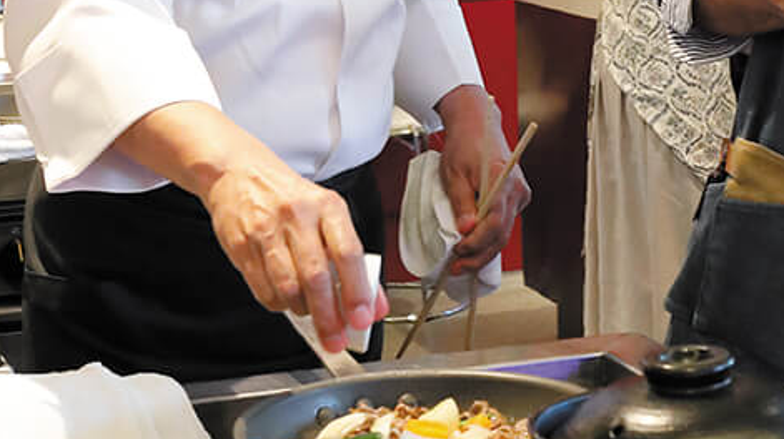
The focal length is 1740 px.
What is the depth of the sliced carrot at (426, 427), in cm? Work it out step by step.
Edge pixels: (406, 425), (451, 432)
Actual span ≈ 3.2 cm
Span in the image = sqrt((451 - 406)^2 + (432 - 425)^2) = 46 px
Distance from the camera = focal length * actual span / span in the image = 1740 * 3.2 / 46 = 121.0 cm
